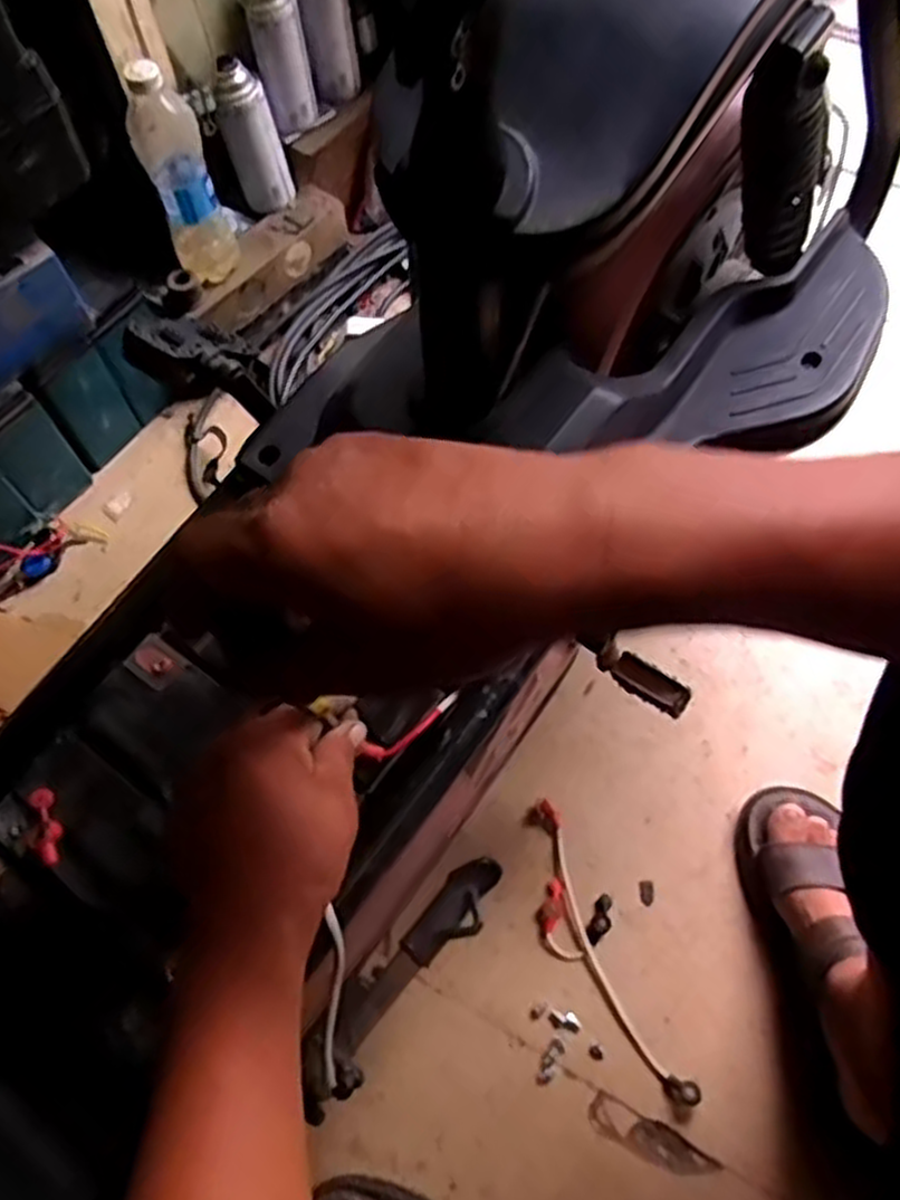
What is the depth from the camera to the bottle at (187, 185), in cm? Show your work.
Opposite edges: (139, 59), (216, 285)
Physical size across the view ≈ 24.4 cm
Size in the image = √((216 − 139)² + (285 − 59)²) = 239 px
Focal length ≈ 840 px
Distance from the camera = focal length × physical size ÷ size in the image = 840 × 24.4 ÷ 239 = 85.8 cm
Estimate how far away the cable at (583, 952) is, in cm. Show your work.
Opposite edges: (526, 812), (684, 1118)
Physical size across the view ≈ 30.0 cm
Size in the image = √((684 − 526)² + (1118 − 812)²) = 344 px
Distance from the camera = focal length × physical size ÷ size in the image = 840 × 30.0 ÷ 344 = 73.3 cm
